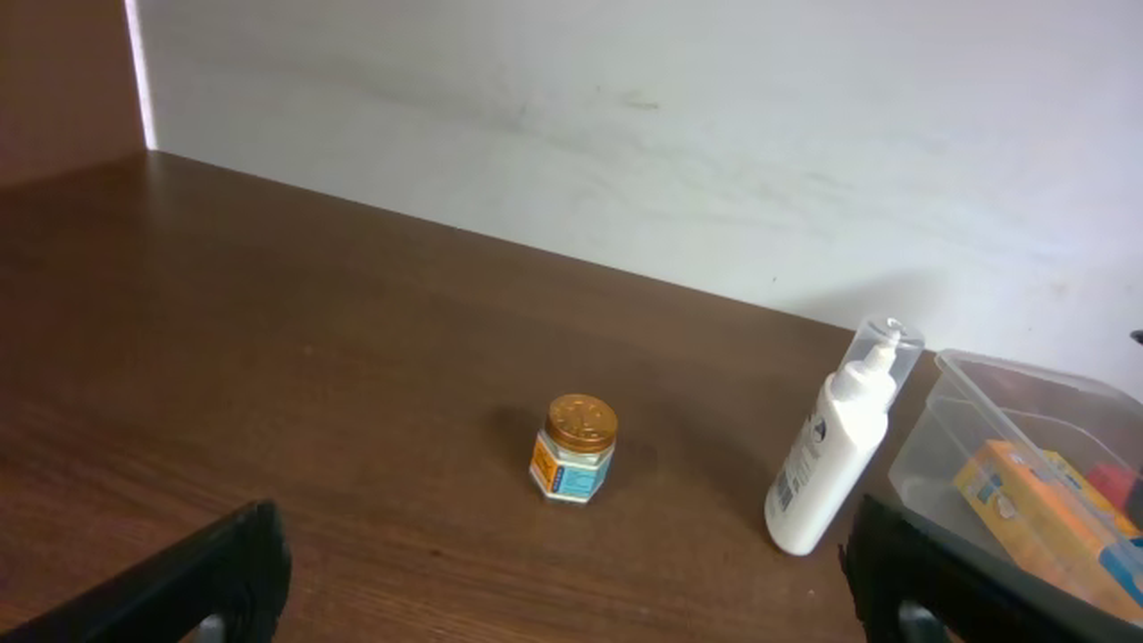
Across the image, toward the small gold-lidded jar, which way does the container at (1018, 463) need to go? Left or right?
Answer:
Left.
Is the small gold-lidded jar less than 20 mm wide?
Answer:
No.
which way does the small gold-lidded jar need to move to get to the white bottle? left or right?
Answer:
Right.
